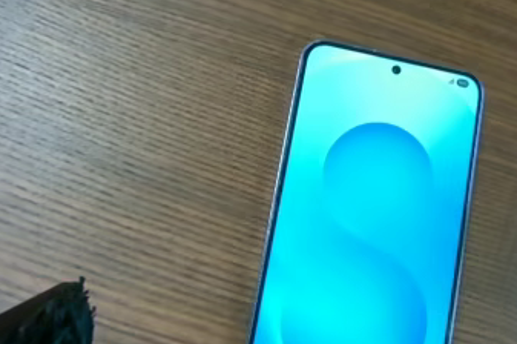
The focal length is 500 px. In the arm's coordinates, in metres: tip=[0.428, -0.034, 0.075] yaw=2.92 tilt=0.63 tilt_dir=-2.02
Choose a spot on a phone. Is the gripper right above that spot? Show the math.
Phone: at (368, 243)
Going straight down, the gripper lands at: (292, 270)
Gap right in the picture ~ 0.027 m
Gap up in the picture ~ 0.009 m
Picture right, in the arm's axes = (cos(yaw), sin(yaw)) = (cos(2.92), sin(2.92)) = (-0.976, 0.220)
Picture up, in the arm's axes = (-sin(yaw), cos(yaw)) = (-0.220, -0.976)
Move = gap right * picture right + gap up * picture up = 0.027 * (-0.976, 0.220) + 0.009 * (-0.220, -0.976) = (-0.028, -0.003) m
Goal = tip + move = (0.428, -0.034) + (-0.028, -0.003) = (0.400, -0.037) m
Length of the move = sqrt((-0.028)**2 + (-0.003)**2) = 0.028 m
Lined up (within 0.02 m)? 0.028 >= 0.02, so no
